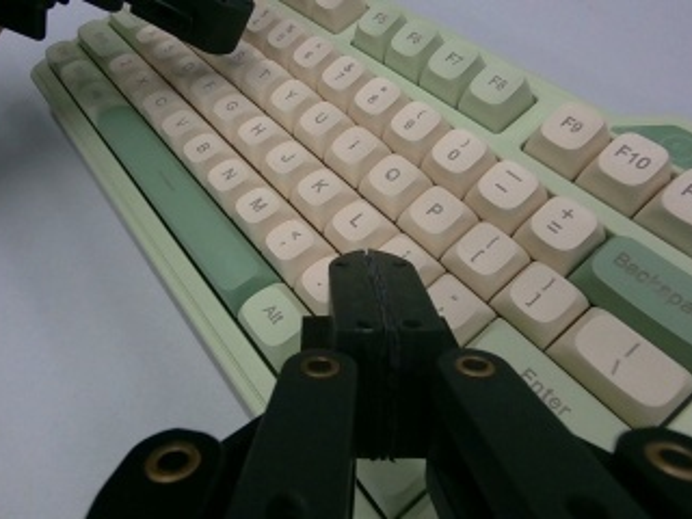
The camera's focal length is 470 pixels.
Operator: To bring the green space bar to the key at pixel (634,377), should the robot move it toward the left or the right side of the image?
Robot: right
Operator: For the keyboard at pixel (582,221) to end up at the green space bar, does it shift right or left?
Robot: left
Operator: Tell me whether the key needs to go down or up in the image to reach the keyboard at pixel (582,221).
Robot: up
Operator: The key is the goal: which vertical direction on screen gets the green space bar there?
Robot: down
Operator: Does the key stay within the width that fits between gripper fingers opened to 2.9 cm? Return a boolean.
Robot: True
